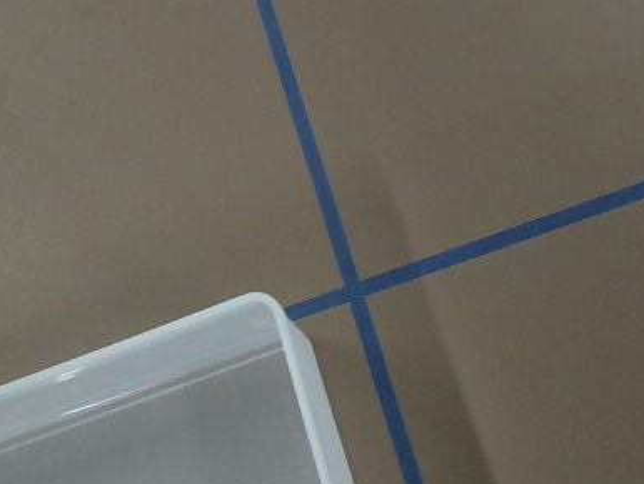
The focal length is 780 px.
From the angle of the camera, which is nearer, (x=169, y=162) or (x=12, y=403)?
(x=12, y=403)

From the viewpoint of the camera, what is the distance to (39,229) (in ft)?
1.703

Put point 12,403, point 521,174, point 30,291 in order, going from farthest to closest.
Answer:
point 30,291
point 521,174
point 12,403

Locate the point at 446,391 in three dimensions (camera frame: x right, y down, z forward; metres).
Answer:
(0.073, 0.088, 0.454)

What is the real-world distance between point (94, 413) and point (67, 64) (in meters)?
0.237

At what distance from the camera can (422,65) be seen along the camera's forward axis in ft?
1.640

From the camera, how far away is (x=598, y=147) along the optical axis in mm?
470

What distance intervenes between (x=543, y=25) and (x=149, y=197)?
0.915 feet

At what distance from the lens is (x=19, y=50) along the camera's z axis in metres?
0.552

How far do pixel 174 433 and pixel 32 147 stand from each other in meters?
0.215

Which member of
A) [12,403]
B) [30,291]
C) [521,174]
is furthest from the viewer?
[30,291]

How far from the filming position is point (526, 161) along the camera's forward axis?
1.561 feet

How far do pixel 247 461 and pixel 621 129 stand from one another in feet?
0.995

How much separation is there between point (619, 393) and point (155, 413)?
0.899 feet

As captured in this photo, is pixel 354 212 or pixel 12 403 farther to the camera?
pixel 354 212

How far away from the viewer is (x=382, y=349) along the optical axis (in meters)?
0.466

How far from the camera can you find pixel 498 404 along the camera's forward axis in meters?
0.448

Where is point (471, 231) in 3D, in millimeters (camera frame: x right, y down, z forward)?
(92, -7, 472)

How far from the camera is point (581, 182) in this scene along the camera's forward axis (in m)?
0.467

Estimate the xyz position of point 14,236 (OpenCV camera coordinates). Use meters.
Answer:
(-0.201, -0.004, 0.521)

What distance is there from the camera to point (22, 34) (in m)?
0.554

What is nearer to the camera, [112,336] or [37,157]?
[112,336]

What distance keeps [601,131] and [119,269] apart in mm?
316
